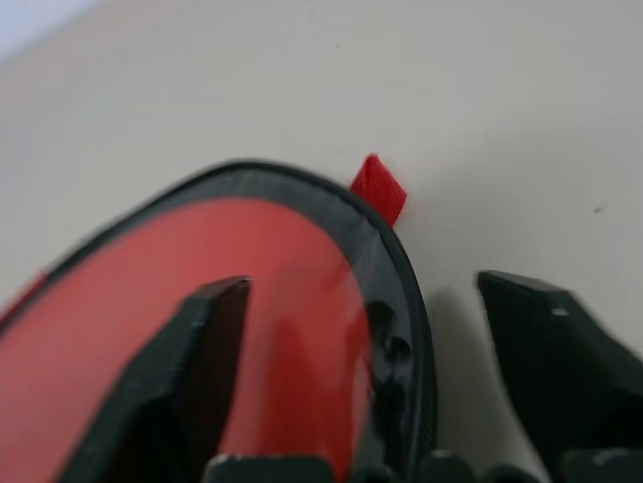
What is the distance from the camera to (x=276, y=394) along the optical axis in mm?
99

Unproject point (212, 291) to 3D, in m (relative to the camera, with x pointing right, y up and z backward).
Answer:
(-0.022, -0.011, -0.083)

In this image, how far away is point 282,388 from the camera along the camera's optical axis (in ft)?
0.324

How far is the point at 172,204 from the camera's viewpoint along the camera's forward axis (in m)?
0.170

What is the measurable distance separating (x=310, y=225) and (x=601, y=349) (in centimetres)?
8.2

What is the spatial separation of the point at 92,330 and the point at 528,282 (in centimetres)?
13.5

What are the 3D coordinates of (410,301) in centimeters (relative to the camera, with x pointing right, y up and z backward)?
(2.3, -1.4, -9.5)

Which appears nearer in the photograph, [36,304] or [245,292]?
[245,292]

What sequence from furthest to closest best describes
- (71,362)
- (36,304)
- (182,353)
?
(36,304), (71,362), (182,353)

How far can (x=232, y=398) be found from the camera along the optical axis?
8.9cm

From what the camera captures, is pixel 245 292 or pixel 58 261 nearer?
pixel 245 292

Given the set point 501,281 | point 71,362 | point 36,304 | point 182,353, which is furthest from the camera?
point 36,304

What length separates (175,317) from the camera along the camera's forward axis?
2.91 inches

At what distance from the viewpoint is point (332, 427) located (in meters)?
0.091

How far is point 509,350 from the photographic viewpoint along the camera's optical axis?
86 millimetres

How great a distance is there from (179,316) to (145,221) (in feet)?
0.360

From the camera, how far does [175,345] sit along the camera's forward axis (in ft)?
0.218

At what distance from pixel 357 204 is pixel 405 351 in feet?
0.161

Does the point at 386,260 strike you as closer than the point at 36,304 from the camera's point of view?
Yes

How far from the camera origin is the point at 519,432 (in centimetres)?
9.0

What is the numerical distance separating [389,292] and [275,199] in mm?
61

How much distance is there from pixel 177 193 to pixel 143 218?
0.060 ft

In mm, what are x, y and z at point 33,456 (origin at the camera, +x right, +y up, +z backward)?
(-85, -65, -119)
